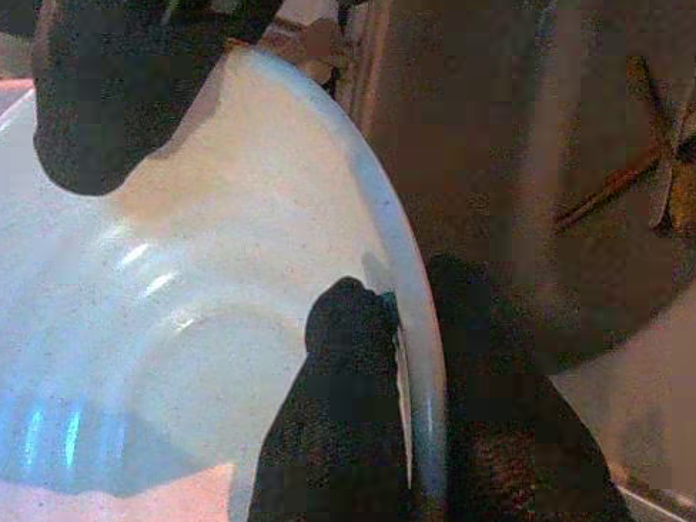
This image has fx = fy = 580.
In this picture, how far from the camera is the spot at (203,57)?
112 mm

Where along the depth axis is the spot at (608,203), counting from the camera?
436 mm

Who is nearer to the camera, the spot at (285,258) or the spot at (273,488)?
The spot at (273,488)

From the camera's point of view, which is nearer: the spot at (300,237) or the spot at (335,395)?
The spot at (335,395)

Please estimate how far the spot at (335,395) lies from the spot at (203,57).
75 mm

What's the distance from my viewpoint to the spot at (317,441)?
63 mm

